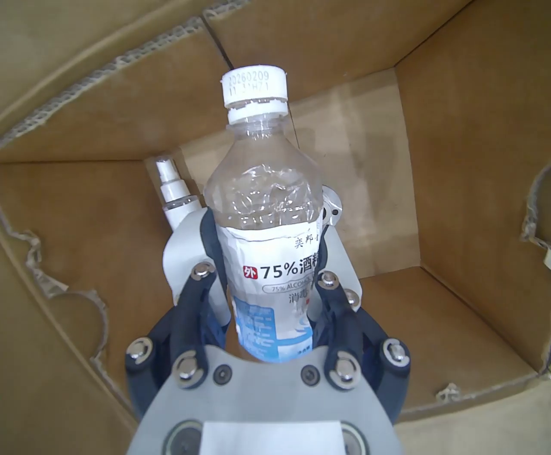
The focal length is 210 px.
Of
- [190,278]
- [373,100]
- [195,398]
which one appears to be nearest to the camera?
[195,398]

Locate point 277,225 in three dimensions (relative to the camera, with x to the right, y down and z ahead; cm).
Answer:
(0.4, -0.2, 9.2)

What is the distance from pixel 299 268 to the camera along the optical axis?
0.104 metres

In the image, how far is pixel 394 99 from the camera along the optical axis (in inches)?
7.86

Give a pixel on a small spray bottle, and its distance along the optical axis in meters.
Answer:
(174,199), 0.220 meters

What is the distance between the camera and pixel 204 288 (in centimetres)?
8.3

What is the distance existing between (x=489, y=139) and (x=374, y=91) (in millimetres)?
115

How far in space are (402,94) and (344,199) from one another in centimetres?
11.8

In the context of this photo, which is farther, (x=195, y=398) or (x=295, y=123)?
(x=295, y=123)

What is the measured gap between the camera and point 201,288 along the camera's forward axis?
8.2 cm

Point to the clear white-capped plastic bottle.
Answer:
(262,171)

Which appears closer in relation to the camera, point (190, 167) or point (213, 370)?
point (213, 370)

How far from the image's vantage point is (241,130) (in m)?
0.097

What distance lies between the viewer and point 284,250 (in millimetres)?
97

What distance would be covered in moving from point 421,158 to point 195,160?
0.239m

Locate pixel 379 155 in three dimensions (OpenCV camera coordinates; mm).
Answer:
(120, -79, 217)

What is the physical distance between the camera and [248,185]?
92 mm

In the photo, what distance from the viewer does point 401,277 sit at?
243 millimetres
